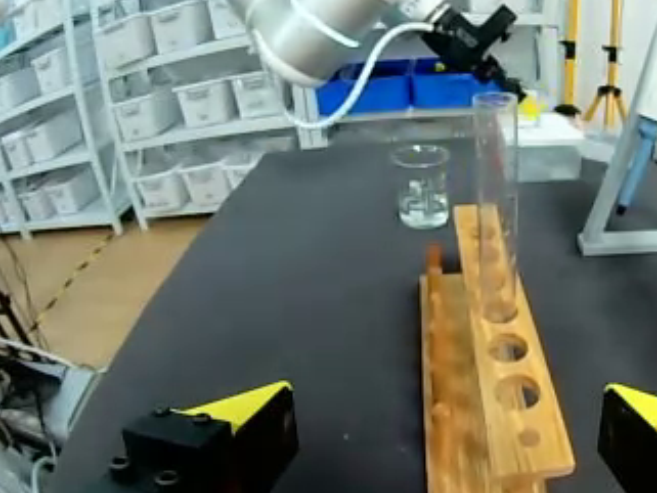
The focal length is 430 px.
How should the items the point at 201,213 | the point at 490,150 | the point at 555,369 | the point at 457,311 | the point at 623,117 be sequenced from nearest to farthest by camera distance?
the point at 490,150
the point at 555,369
the point at 457,311
the point at 623,117
the point at 201,213

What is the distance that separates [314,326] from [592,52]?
235.4cm

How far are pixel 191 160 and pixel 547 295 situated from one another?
90.60 inches

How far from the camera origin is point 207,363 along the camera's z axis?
367mm

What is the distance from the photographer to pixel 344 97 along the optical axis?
6.063ft

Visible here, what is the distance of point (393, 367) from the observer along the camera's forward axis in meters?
0.323

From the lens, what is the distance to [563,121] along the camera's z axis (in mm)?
565

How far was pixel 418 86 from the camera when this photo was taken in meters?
1.728

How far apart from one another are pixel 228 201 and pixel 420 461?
1.689 feet

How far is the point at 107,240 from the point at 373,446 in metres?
2.676

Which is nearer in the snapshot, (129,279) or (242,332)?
(242,332)

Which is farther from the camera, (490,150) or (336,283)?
(336,283)

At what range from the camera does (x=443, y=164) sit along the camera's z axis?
450 millimetres

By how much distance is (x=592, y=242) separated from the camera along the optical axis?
15.06 inches

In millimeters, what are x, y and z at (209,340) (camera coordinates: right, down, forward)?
(-115, 86, 393)

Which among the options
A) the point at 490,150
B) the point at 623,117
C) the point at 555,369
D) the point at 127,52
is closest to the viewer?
the point at 490,150

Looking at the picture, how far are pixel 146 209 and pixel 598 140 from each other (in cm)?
240.8

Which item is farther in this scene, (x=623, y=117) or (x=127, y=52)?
(x=127, y=52)

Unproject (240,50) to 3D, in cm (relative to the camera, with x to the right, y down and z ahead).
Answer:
(-56.0, -109.2, 227.1)

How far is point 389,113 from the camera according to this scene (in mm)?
1842

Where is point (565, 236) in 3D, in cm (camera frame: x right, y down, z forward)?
(25.9, -1.1, 42.4)

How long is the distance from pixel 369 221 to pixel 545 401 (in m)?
0.376

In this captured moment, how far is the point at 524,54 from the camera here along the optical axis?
2.027 metres
